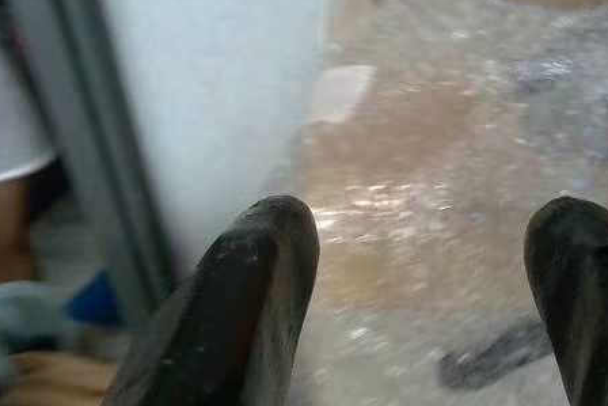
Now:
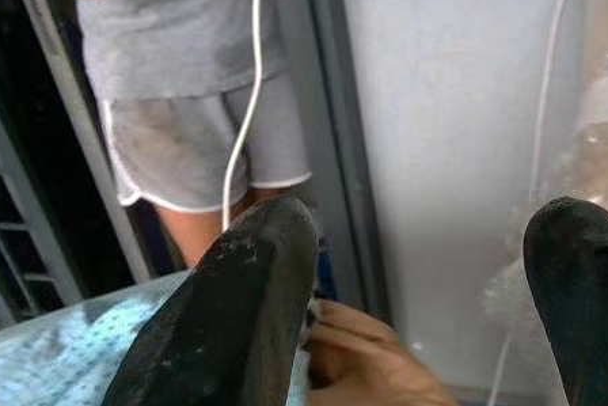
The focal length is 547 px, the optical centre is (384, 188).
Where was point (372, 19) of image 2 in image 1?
[135, 8]
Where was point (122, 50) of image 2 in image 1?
out of view
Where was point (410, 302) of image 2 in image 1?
hidden
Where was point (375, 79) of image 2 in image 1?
[145, 76]
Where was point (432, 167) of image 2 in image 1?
[219, 171]
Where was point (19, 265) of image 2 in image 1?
out of view
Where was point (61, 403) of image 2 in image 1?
out of view
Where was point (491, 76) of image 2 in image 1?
[274, 72]
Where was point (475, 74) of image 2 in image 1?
[256, 69]
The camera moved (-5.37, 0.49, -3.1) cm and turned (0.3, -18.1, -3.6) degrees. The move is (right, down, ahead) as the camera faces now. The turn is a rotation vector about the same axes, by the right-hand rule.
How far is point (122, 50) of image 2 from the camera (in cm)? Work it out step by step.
Match in image 1: out of view, so can't triangulate
Depth ≈ 66.4 cm
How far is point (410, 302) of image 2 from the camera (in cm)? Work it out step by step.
Match in image 1: hidden, so can't triangulate
Depth ≈ 94.7 cm
